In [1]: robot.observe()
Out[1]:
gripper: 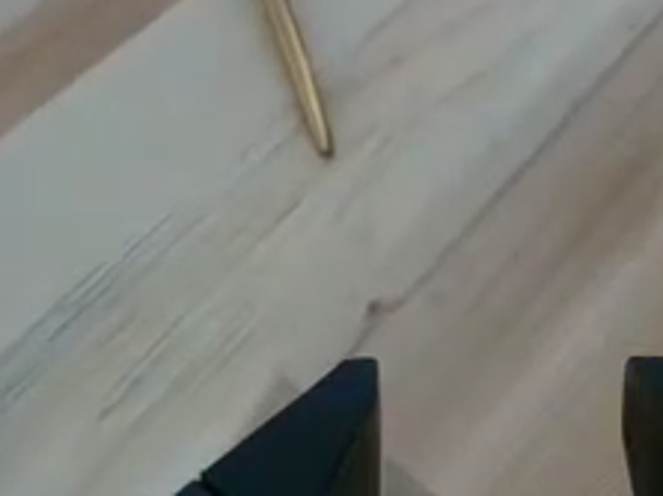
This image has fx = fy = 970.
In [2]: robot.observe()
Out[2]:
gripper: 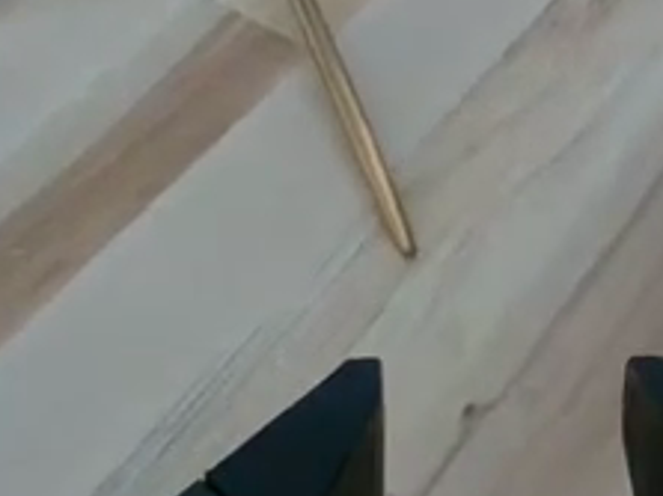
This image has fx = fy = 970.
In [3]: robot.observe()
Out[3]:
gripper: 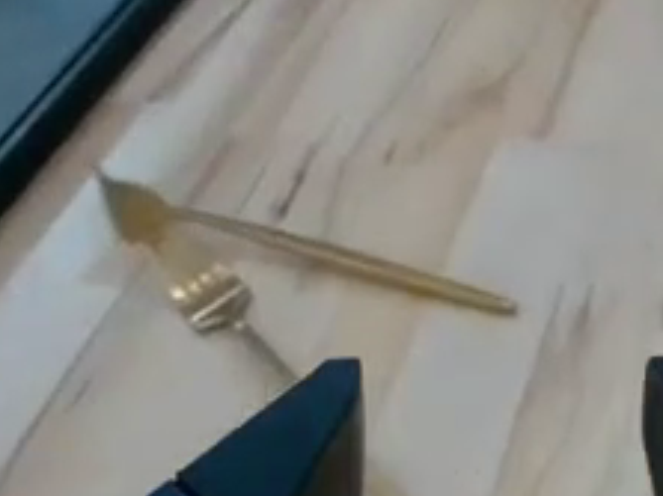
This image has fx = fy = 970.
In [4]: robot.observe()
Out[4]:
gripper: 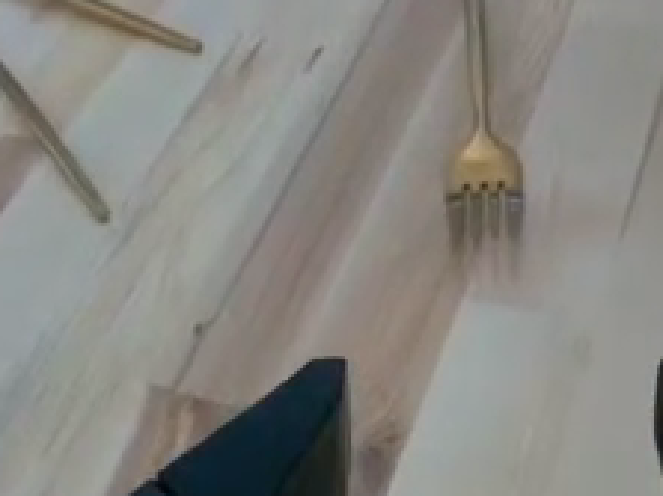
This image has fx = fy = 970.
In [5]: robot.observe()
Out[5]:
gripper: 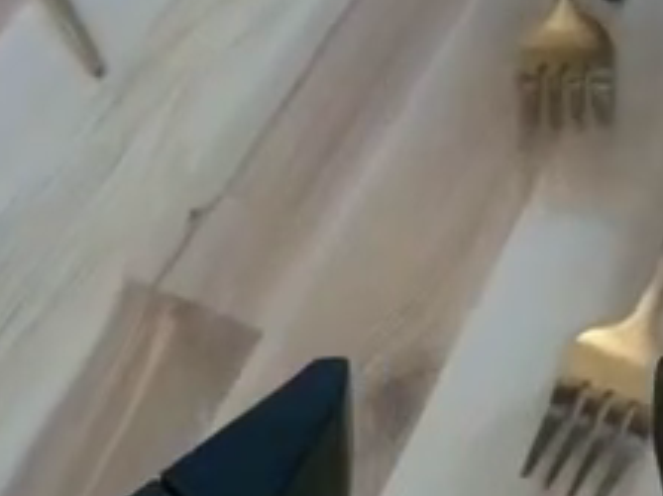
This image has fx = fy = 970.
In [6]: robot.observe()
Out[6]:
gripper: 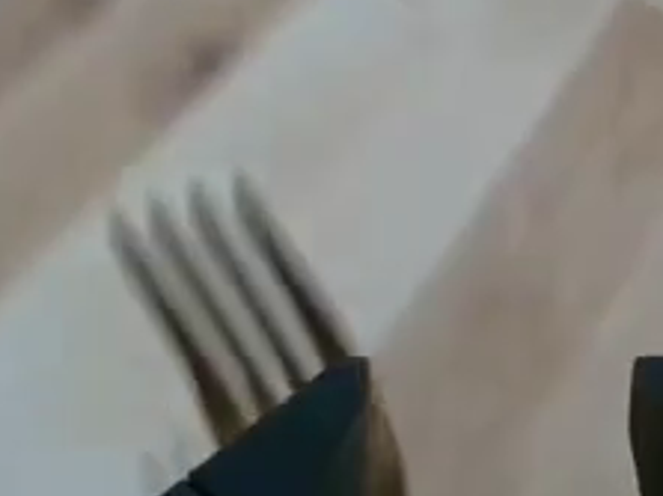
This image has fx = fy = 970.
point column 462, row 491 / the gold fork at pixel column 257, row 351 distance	0.064 m
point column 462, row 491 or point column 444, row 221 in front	point column 462, row 491
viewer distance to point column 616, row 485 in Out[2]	0.186 m
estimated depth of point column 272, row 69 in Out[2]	0.263 m
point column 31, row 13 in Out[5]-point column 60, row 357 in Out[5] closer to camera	point column 60, row 357 in Out[5]
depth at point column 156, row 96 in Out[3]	0.499 m
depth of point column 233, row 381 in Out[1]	0.197 m
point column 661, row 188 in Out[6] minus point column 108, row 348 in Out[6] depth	0.047 m
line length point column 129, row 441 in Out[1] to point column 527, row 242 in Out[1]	0.093 m
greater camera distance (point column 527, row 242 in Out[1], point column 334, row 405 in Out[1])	point column 527, row 242 in Out[1]
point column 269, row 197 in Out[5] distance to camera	0.261 m
